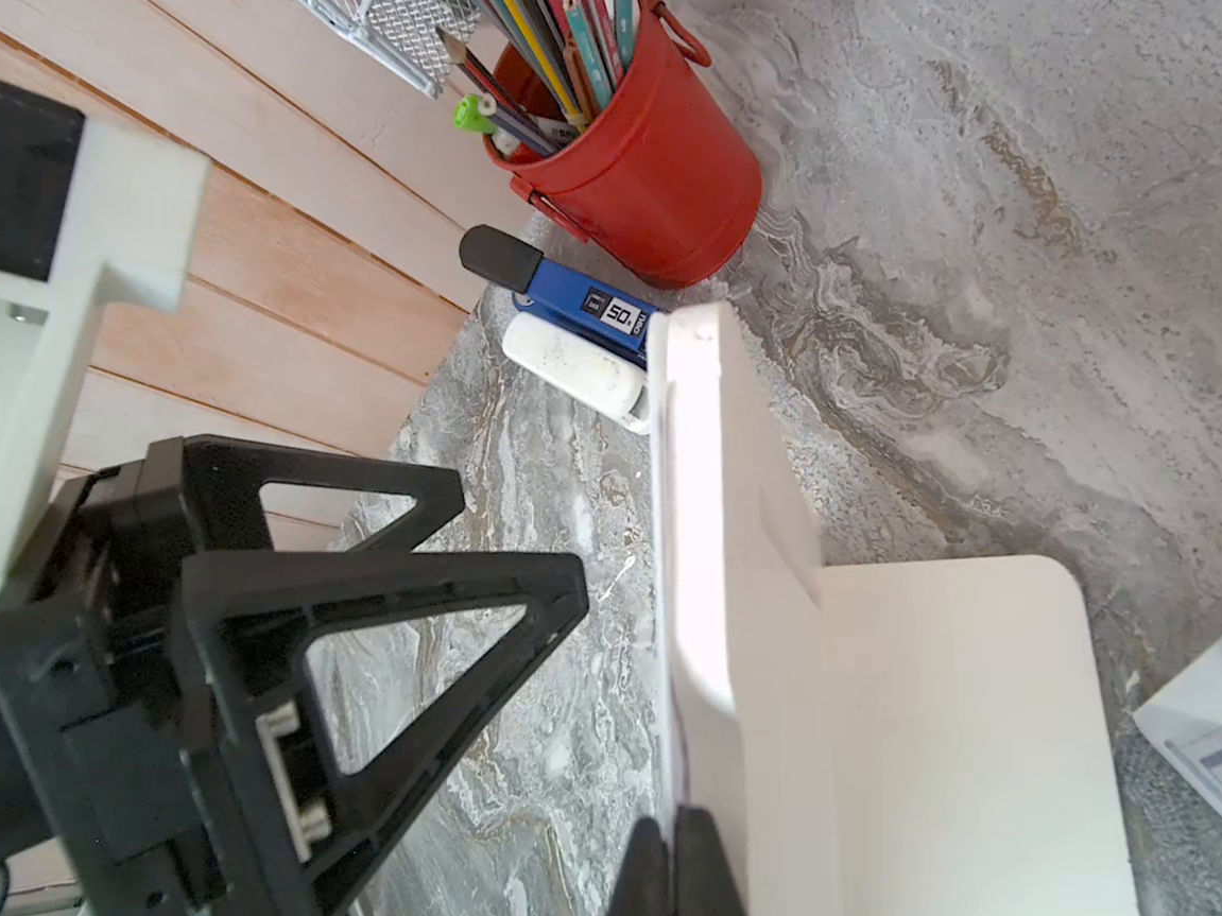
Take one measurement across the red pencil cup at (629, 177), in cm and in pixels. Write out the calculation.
Real size ≈ 8.9 cm
Edges: (571, 232), (713, 101)
Apparent size = √((713 - 571)² + (232 - 101)²) = 193 px
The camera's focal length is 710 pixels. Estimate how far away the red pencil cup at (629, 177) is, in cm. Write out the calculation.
Depth = focal length × real size / apparent size = 710 × 8.9 / 193 = 32.7 cm
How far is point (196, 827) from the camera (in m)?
0.132
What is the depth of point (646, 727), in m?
0.342
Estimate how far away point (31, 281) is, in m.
0.138
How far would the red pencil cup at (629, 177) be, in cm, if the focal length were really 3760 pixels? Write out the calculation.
Depth = focal length × real size / apparent size = 3760 × 8.9 / 193 = 173.4 cm
